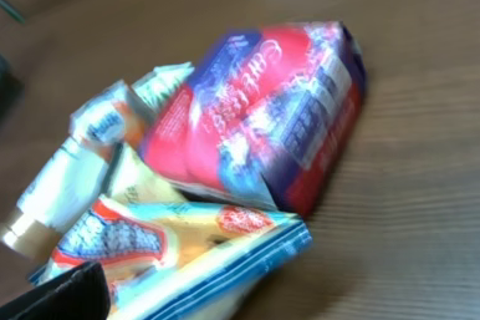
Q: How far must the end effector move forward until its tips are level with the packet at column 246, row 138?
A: 0.140 m
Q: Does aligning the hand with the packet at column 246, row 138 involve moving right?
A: No
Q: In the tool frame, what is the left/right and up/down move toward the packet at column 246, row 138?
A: 0.031 m left; 0.027 m down
